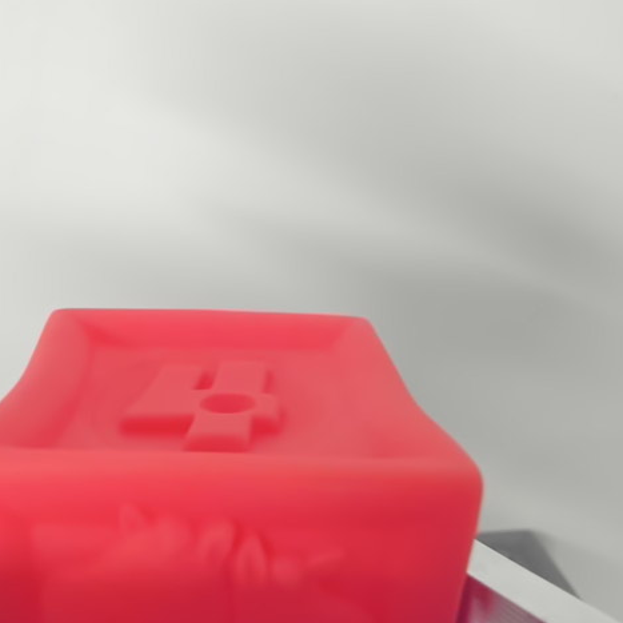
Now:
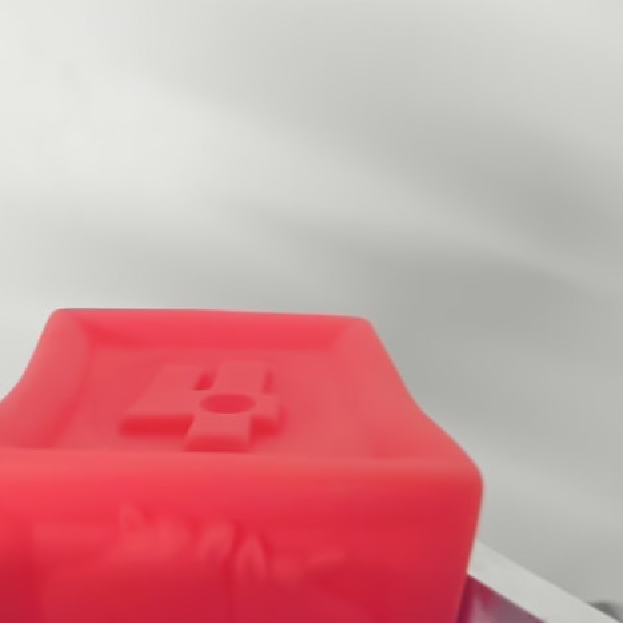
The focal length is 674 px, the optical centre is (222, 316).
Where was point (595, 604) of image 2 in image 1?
[517, 533]
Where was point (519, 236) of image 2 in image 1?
[440, 132]
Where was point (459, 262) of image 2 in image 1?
[378, 158]
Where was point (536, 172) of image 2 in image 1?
[459, 63]
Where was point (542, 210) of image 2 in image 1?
[464, 104]
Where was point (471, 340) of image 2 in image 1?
[390, 244]
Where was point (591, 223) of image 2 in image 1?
[515, 120]
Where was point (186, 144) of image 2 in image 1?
[93, 17]
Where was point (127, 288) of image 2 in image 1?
[31, 174]
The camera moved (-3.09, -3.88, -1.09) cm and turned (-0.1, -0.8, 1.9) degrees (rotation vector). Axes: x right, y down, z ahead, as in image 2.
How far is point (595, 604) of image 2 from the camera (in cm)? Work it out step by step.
Same point in image 1: (517, 533)
Lens distortion: small
With the camera's turn undone = (517, 533) rotated by (0.1, 0.8, -1.9) degrees = (535, 523)
Parallax in y = 523 − 604 = -81 px
Pixels from centre = 523 − 316 = 207 px
Depth = (focal length × move down − pixels from centre × move ahead) / parallax = (674 × (-3.88) − 207 × (-1.09)) / (-81) = (-2615.12 − (-225.63)) / (-81) = -2389.49 / (-81) = 29.5 cm
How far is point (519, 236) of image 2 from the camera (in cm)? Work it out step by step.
Same point in image 1: (440, 132)
Lens distortion: small
With the camera's turn undone = (440, 132) rotated by (0.1, 0.8, -1.9) degrees = (444, 123)
Parallax in y = 123 − 236 = -113 px
Pixels from centre = 123 − 316 = -193 px
Depth = (focal length × move down − pixels from centre × move ahead) / parallax = (674 × (-3.88) − (-193) × (-1.09)) / (-113) = (-2615.12 − 210.37) / (-113) = -2825.49 / (-113) = 25.0 cm
